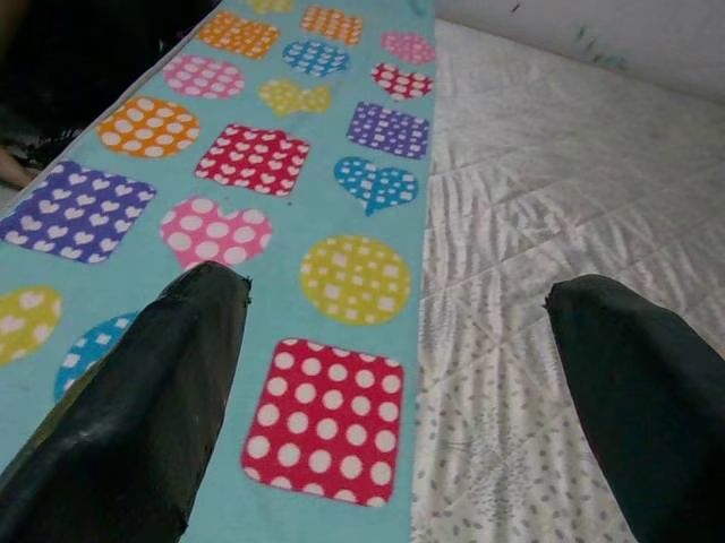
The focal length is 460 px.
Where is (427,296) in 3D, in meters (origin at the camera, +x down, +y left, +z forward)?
(0.031, -0.078, 0.548)

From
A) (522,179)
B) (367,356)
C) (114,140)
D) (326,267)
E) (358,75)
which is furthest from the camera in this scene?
(358,75)

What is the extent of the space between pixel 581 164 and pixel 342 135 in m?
0.44

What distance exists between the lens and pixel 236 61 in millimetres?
796

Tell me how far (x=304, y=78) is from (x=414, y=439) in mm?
638

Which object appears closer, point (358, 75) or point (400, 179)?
point (400, 179)

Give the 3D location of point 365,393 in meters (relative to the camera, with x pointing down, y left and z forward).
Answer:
(0.118, -0.004, 0.448)

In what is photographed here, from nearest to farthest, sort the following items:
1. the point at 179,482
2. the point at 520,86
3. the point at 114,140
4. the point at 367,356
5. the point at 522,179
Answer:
the point at 179,482
the point at 367,356
the point at 114,140
the point at 522,179
the point at 520,86

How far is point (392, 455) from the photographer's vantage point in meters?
0.42

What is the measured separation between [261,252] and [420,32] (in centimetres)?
76.6

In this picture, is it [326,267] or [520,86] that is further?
[520,86]

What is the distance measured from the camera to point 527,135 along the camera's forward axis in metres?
0.86

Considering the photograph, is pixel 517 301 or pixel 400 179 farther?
pixel 400 179

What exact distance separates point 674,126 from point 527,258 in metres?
0.70

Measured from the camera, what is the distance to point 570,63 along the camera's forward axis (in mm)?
1152

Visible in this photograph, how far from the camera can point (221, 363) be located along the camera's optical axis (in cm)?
8.5

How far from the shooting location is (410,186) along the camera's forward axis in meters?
0.68

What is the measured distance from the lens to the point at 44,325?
16.78 inches

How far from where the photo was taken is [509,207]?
69.9cm

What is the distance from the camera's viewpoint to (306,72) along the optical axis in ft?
2.70

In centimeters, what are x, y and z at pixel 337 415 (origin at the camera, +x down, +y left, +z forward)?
(13.3, 2.2, 42.8)

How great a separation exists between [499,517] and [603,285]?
387 millimetres

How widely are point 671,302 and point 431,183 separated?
369mm
